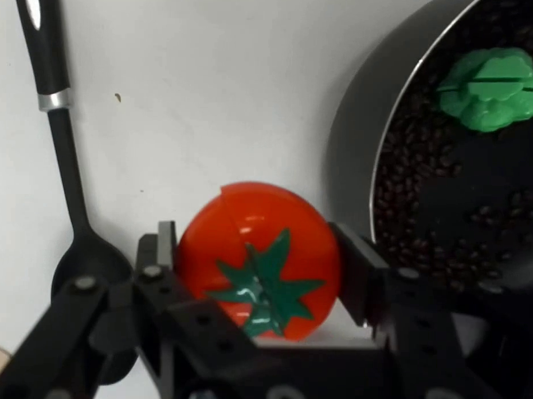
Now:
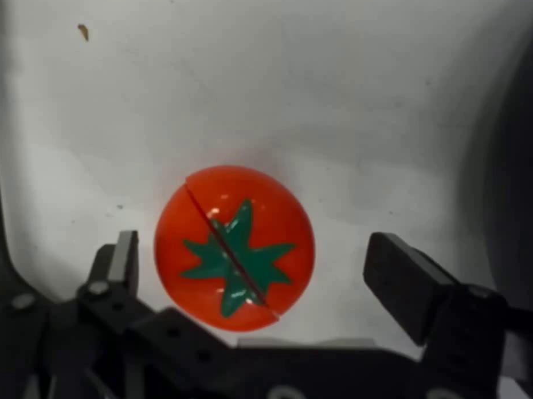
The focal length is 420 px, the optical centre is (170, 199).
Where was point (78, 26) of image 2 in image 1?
[115, 94]
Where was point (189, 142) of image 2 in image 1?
[179, 154]
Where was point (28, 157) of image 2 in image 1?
[91, 166]
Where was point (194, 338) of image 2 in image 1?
on the gripper
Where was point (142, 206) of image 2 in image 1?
[155, 189]
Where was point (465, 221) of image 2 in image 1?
[328, 188]
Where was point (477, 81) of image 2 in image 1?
[328, 115]
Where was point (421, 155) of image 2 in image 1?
[302, 155]
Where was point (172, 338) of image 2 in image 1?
on the gripper
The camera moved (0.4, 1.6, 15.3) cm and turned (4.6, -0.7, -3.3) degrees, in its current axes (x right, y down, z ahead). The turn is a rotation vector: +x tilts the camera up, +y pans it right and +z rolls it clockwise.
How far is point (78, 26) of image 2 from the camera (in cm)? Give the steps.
In image 1: (115, 94)
Lens distortion: small
Corrected for the turn = (115, 94) rotated by (-4.6, 0.7, 3.3) degrees = (126, 127)
Shift in y = 127 - 26 = 101 px
Pixels from centre = 127 - 199 = -72 px
Depth = (focal length * move down - pixels from centre * move ahead) / shift = (420 * 1.6 - (-72) * 15.3) / 101 = (672 - (-1101.6)) / 101 = 1773.6 / 101 = 17.6 cm
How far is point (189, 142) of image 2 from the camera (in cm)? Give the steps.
In image 1: (179, 154)
Lens distortion: small
Corrected for the turn = (179, 154) rotated by (-4.6, 0.7, 3.3) degrees = (186, 189)
Shift in y = 189 - 142 = 47 px
Pixels from centre = 189 - 199 = -10 px
Depth = (focal length * move down - pixels from centre * move ahead) / shift = (420 * 1.6 - (-10) * 15.3) / 47 = (672 - (-153)) / 47 = 825 / 47 = 17.6 cm
